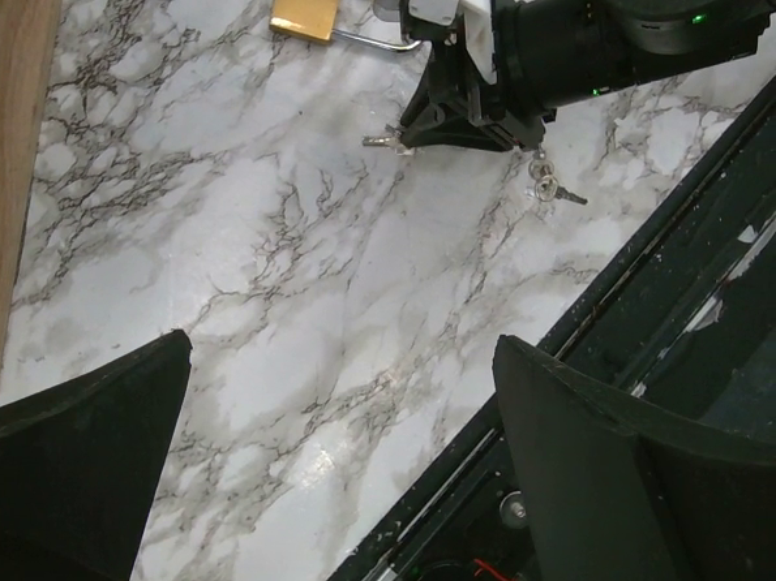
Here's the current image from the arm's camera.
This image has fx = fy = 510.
the wooden board near <0, 18> offset left or right of the gripper:
Left: 24.0 centimetres
forward TCP travel left to the wooden board near <0, 18>:
27.9 centimetres
